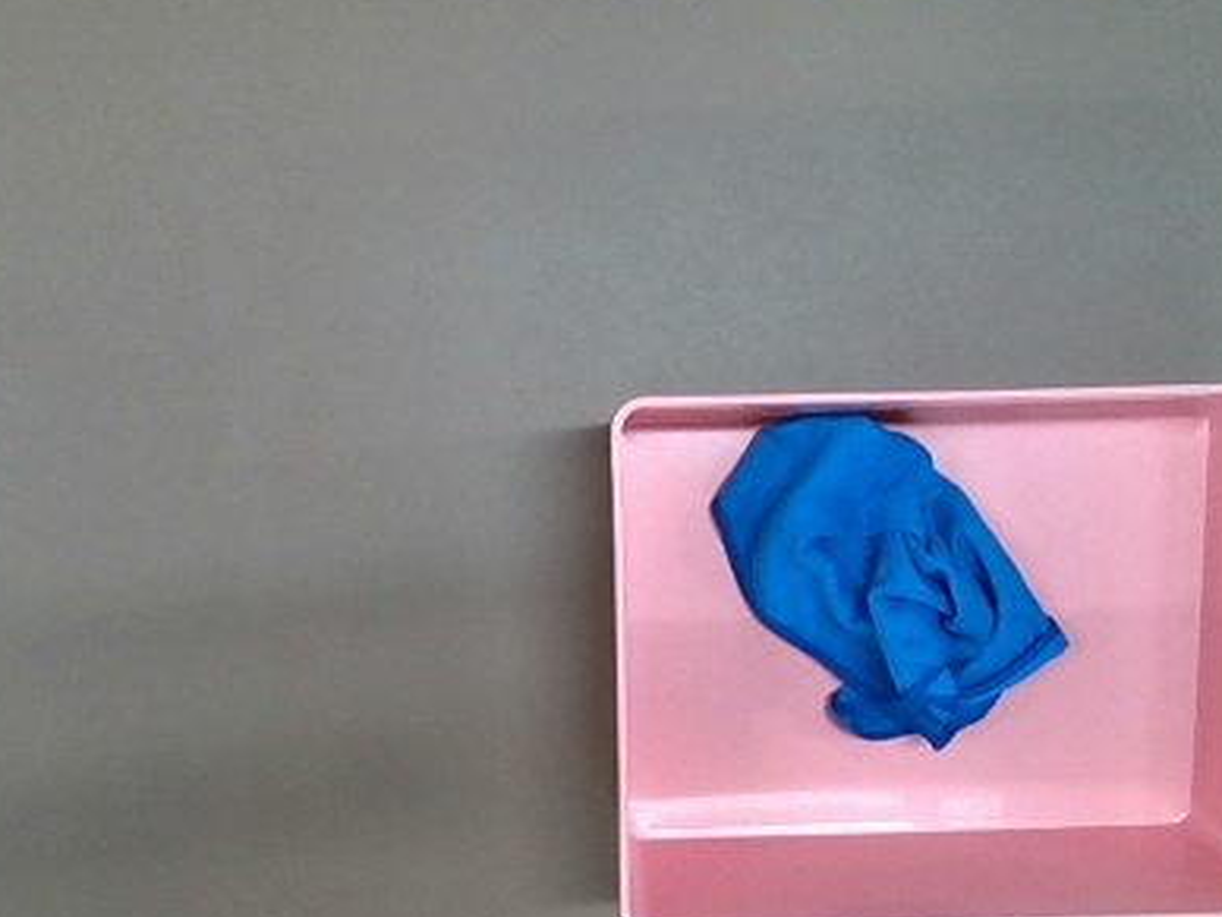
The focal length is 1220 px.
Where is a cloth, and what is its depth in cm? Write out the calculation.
Position in the image: (864, 553)
Edge pixels: (785, 638), (970, 501)
Size in the image = sqrt((970 - 785)**2 + (638 - 501)**2) = 230 px
Real size ~ 11.1 cm
Depth = focal length * real size / size in the image = 1220 * 11.1 / 230 = 58.9 cm
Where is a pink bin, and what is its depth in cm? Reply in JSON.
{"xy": [1151, 786], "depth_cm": 63.6}
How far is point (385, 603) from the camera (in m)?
0.627
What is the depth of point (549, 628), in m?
0.628
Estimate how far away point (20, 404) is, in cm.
61.4
